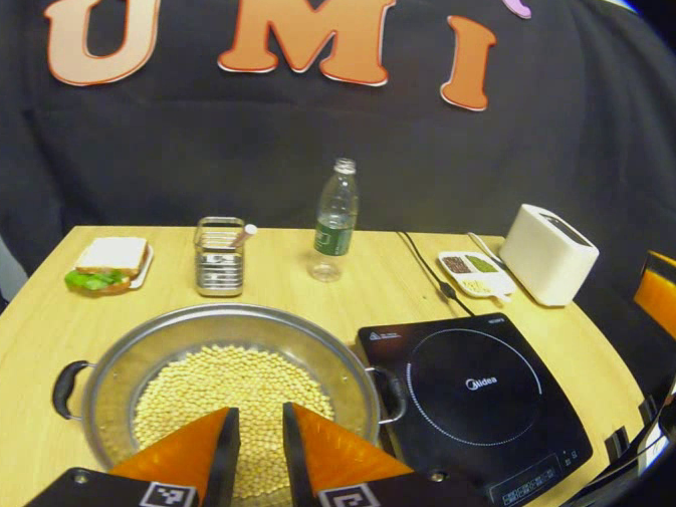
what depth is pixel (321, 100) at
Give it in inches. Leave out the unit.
22.0
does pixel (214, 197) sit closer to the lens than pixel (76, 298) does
no
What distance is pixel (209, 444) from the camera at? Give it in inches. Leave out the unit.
3.9
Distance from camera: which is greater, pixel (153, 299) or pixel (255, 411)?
pixel (153, 299)
